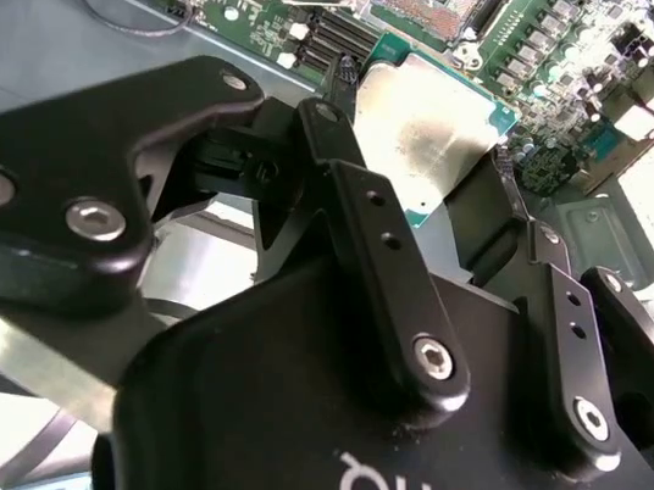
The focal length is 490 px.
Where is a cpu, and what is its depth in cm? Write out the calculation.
Position in the image: (420, 127)
Edges: (365, 78), (466, 171)
Span in pixels = √((466 - 365)² + (171 - 78)²) = 137 px
True span ≈ 4.4 cm
Distance = focal length × true span / span in pixels = 490 × 4.4 / 137 = 15.7 cm
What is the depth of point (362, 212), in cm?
8.6
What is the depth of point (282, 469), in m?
0.055
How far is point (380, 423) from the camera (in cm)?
6.5
